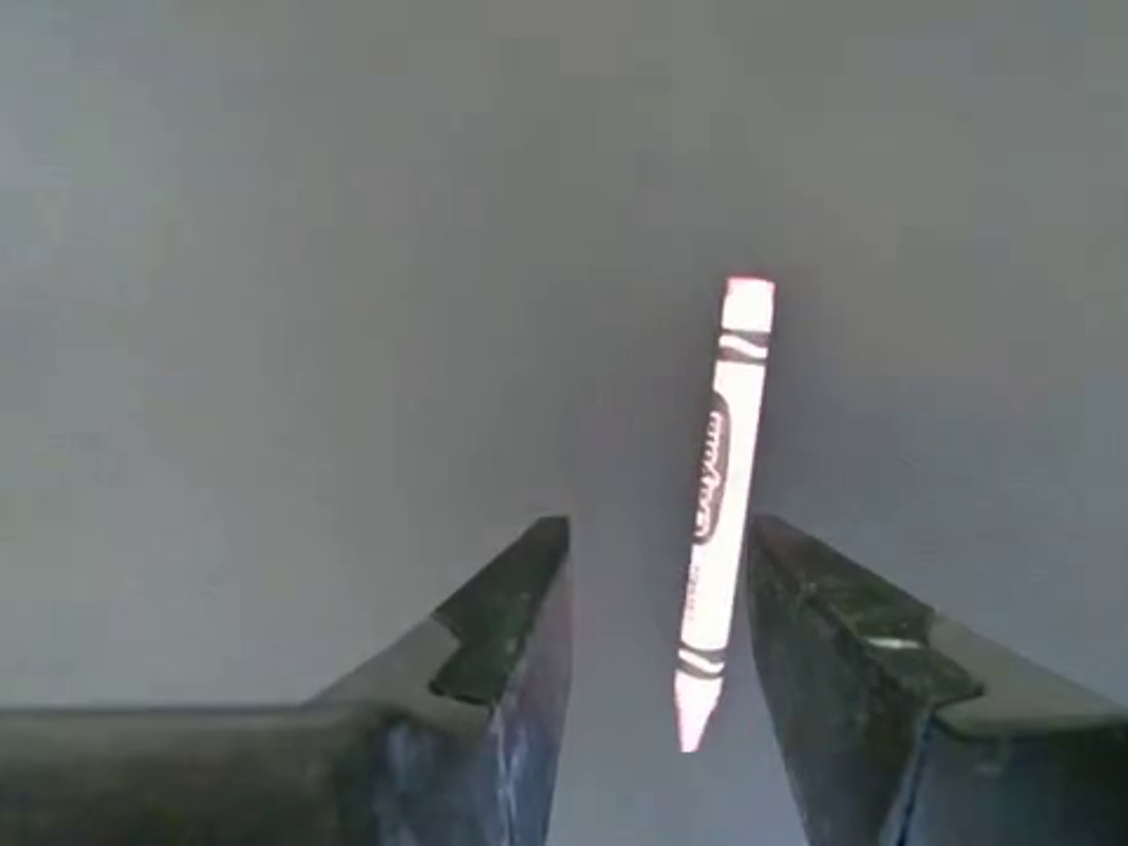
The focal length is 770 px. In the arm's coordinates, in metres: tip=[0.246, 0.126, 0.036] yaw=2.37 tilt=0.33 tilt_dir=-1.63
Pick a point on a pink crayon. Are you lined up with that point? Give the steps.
Pink crayon: at (713, 504)
Where the gripper would land: (696, 498)
Error right in the picture ~ 0.003 m
Error up in the picture ~ -0.001 m
Picture right, in the arm's axes = (cos(yaw), sin(yaw)) = (cos(2.37), sin(2.37)) = (-0.717, 0.697)
Picture up, in the arm's axes = (-sin(yaw), cos(yaw)) = (-0.697, -0.717)
Move = error right * picture right + error up * picture up = 0.003 * (-0.717, 0.697) + (-0.001) * (-0.697, -0.717) = (-0.001, 0.003) m
Target = tip + move = (0.246, 0.126) + (-0.001, 0.003) = (0.245, 0.129) m
Length of the move = sqrt((-0.001)**2 + 0.003**2) = 0.003 m
Lined up (within 0.02 m)? 0.003 < 0.02, so yes
